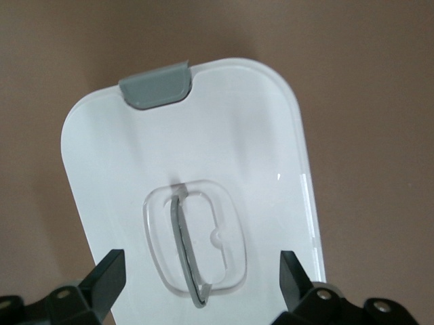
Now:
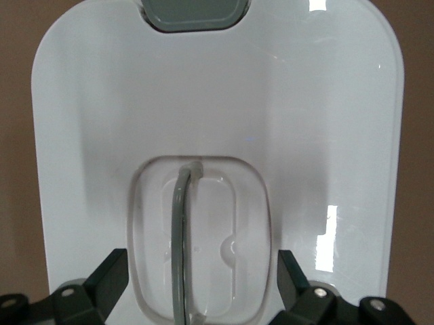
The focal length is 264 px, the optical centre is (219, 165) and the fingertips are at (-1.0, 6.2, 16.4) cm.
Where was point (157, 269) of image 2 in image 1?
[172, 260]
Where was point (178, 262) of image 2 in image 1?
[182, 253]
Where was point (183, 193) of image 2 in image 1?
[177, 209]
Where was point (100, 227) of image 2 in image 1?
[128, 240]
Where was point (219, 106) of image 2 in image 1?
[188, 149]
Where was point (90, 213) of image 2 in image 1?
[120, 233]
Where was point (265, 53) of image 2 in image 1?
[209, 111]
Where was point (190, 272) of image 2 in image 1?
[193, 258]
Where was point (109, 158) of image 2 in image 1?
[125, 195]
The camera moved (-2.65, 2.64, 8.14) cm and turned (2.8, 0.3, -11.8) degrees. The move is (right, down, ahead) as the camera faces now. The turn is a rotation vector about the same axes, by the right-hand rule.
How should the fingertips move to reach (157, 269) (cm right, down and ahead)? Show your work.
Match in image 1: (172, 260)
Lens distortion: small
With the camera's turn undone = (172, 260) rotated by (-2.8, -0.3, 11.8) degrees = (150, 263)
Shift in x = 150 - 157 = -7 px, too small to triangulate
Estimated depth ≈ 18.0 cm
Right of the camera = (x - centre x) · depth / focal length = (157 - 219) · 18.0 / 264 = -4.2 cm
Down from the camera = (y - centre y) · depth / focal length = (269 - 165) · 18.0 / 264 = 7.1 cm
From the fingertips = (right, down, depth) - fingertips = (-4.2, 7.1, 18.0) - (-1.0, 6.2, 16.4) = (-3.2, 0.9, 1.6) cm
Would the fingertips close on that exact spot? maybe
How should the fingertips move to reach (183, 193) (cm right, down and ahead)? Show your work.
Match in image 1: (177, 209)
Lens distortion: small
With the camera's turn undone = (177, 209) rotated by (-2.8, -0.3, 11.8) degrees = (166, 213)
Shift in y = 213 - 193 = 20 px
Pixels from centre = 213 - 165 = 48 px
Depth = (focal length · move down - pixels from centre · move ahead) / shift = (264 · 2.64 - 48 · 8.14) / 20 = (696.96 - 390.72) / 20 = 306.24 / 20 = 15.3 cm
Right of the camera = (x - centre x) · depth / focal length = (183 - 219) · 15.3 / 264 = -2.1 cm
Down from the camera = (y - centre y) · depth / focal length = (193 - 165) · 15.3 / 264 = 1.6 cm
From the fingertips = (right, down, depth) - fingertips = (-2.1, 1.6, 15.3) - (-1.0, 6.2, 16.4) = (-1.1, -4.6, -1.1) cm
Would the fingertips close on that exact spot? no
